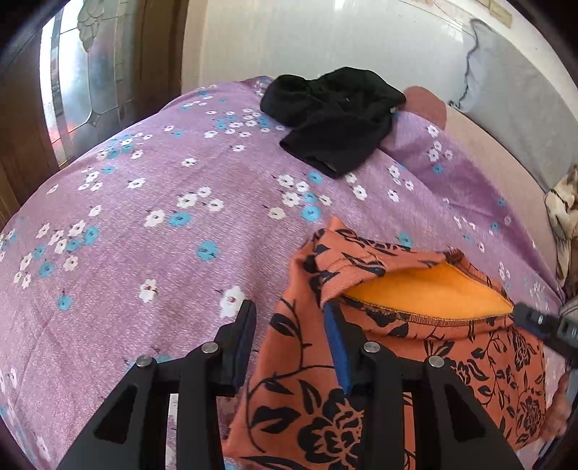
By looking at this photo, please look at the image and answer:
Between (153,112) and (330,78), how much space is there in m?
0.688

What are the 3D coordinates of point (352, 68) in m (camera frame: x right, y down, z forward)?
(0.158, -0.441, 0.393)

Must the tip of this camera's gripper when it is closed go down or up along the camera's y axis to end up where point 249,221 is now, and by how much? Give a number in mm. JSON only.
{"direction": "up", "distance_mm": 62}

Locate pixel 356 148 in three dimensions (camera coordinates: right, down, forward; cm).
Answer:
(11.7, -17.3, 34.0)

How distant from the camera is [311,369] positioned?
0.124m

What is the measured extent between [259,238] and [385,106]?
399 millimetres

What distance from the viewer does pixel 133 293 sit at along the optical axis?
14.9cm

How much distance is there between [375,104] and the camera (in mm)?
366

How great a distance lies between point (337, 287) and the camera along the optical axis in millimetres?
140

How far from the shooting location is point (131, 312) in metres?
0.138

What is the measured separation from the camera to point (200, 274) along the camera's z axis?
0.175 meters

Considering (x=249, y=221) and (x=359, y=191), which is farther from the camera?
(x=359, y=191)

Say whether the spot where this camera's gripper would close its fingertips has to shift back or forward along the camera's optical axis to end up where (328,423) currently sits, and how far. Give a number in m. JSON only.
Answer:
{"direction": "back", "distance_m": 0.029}

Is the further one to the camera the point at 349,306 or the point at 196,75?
the point at 196,75

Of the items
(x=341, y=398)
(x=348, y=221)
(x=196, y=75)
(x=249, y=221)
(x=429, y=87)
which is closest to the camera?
(x=341, y=398)

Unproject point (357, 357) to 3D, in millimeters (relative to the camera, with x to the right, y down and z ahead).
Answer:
(27, 42, 76)

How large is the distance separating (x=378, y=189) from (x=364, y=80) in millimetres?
301

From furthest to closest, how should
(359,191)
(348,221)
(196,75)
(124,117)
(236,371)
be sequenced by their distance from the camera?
(196,75), (124,117), (359,191), (348,221), (236,371)

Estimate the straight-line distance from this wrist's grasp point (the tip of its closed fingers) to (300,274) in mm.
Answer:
32

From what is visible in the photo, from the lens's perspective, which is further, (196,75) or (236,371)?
(196,75)

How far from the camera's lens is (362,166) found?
34.1 cm

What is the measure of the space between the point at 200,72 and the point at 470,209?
108.7cm

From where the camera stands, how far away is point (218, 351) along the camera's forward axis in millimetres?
76

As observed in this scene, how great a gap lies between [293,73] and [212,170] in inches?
23.76

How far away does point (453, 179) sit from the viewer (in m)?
0.345

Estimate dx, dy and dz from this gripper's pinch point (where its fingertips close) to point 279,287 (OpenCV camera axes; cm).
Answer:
(-0.7, -0.2, 5.4)

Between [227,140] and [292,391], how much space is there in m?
0.350
